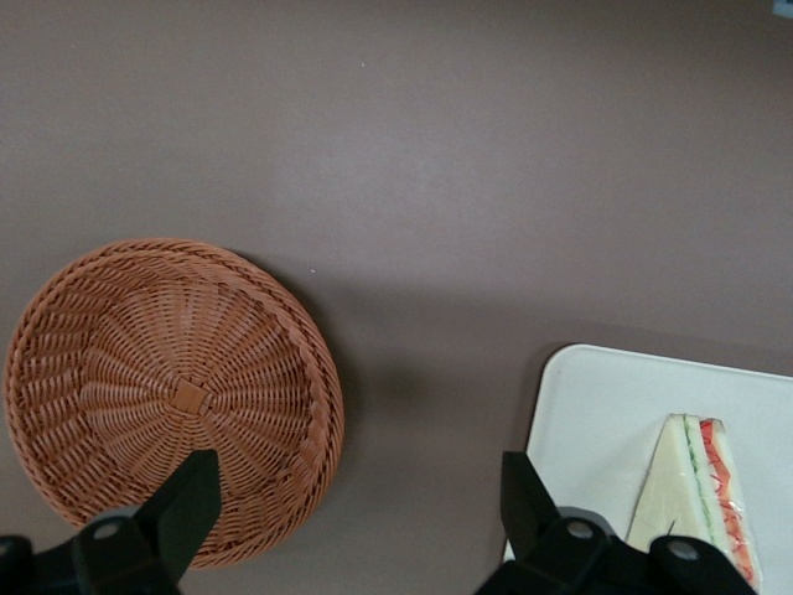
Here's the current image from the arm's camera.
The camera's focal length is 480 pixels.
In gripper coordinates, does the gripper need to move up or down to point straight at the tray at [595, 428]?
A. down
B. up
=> A
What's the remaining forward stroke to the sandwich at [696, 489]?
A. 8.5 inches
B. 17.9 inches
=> A
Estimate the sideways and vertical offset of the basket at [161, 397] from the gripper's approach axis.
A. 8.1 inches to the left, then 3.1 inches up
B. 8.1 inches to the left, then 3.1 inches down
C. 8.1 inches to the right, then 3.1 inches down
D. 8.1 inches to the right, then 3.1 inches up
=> B
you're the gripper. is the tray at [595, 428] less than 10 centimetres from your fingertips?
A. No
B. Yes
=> A
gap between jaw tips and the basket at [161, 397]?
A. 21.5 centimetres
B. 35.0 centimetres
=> B
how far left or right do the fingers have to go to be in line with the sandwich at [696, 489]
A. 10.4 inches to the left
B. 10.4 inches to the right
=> B
